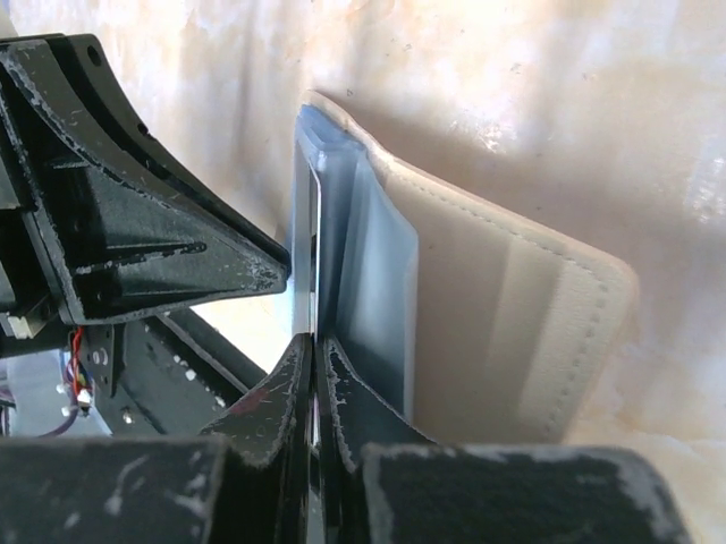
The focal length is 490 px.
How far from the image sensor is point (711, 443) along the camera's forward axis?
0.119 m

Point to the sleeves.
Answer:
(370, 261)

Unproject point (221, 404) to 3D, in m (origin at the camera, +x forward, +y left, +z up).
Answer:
(0.270, 0.079, -0.074)

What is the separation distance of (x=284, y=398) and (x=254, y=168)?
16.0 centimetres

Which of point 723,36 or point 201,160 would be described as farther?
point 201,160

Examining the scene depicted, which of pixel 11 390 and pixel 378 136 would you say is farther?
pixel 11 390

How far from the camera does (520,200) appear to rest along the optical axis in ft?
0.472

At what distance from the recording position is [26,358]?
1.904 ft

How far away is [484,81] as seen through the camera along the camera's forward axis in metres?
0.148

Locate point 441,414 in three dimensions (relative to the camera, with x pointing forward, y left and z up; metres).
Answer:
(0.166, -0.026, -0.048)

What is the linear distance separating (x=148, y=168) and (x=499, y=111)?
0.126 m

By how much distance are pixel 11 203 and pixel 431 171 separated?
138 millimetres

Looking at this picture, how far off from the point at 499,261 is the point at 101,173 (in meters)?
0.136

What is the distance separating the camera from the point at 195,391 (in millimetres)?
289

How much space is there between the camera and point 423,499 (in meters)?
0.031

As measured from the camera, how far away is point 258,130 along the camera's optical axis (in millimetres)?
225

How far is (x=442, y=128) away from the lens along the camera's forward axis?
15.9 cm

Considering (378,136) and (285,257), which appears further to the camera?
(285,257)

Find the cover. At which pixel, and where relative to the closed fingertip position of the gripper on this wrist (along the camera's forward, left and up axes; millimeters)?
(517, 317), offset (-8, -57, 9)
